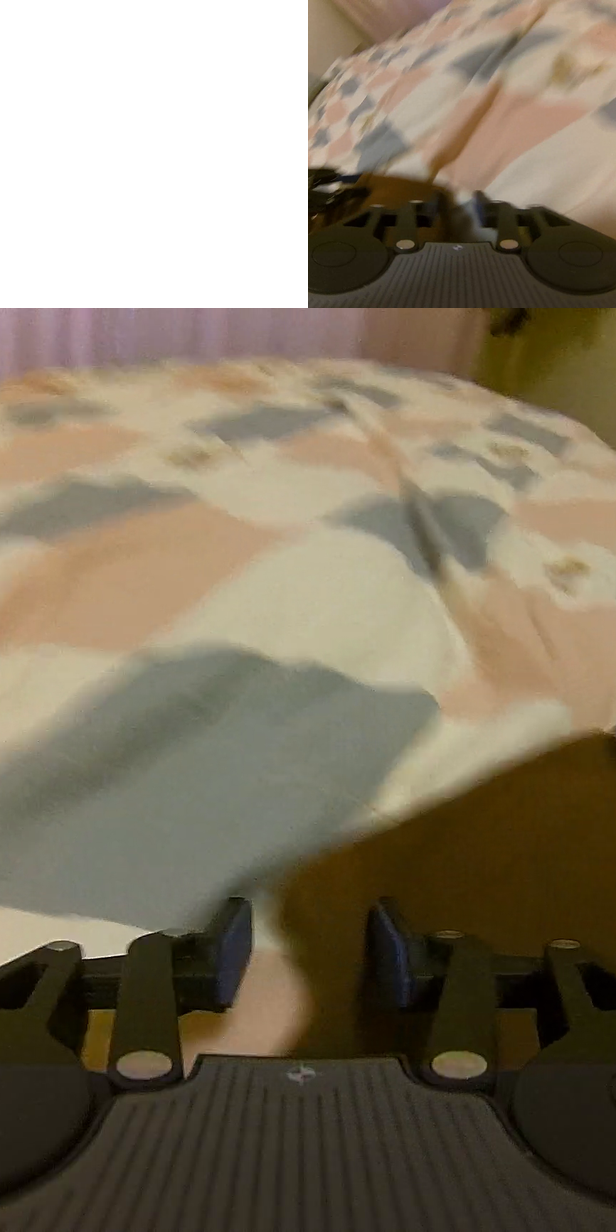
<question>How far is pixel (407, 292) to pixel (325, 56) in inches?</question>
<answer>around 66.9 in</answer>
<question>Which one is closer up, pixel (407, 292) or pixel (325, 56)?</question>
<answer>pixel (407, 292)</answer>
<question>depth check: pixel (502, 235) vs pixel (493, 305), which is farther</question>
<answer>pixel (502, 235)</answer>
